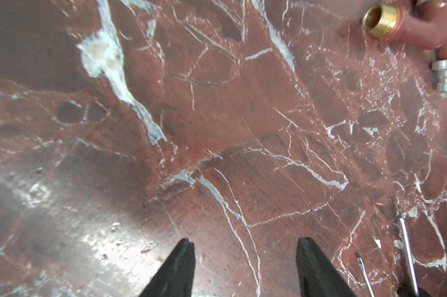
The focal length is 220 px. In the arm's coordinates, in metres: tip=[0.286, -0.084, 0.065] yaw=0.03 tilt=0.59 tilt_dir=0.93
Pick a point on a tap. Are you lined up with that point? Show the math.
Tap: pixel (407, 27)
Spot straight below the gripper: (213, 202)
Error right in the picture ≈ 0.149 m
Error up in the picture ≈ 0.120 m
Picture right, in the arm's axes = (cos(yaw), sin(yaw)) = (cos(0.03), sin(0.03)) = (1.000, 0.030)
Picture up, in the arm's axes = (-sin(yaw), cos(yaw)) = (-0.030, 1.000)
Move = error right × picture right + error up × picture up = 0.149 × (1.000, 0.030) + 0.120 × (-0.030, 1.000) = (0.145, 0.124) m
Goal = tip + move = (0.286, -0.084) + (0.145, 0.124) = (0.431, 0.040) m
Distance to move = √(0.145² + 0.124²) = 0.191 m
Lined up (within 0.02 m)? 0.191 ≥ 0.02, so no
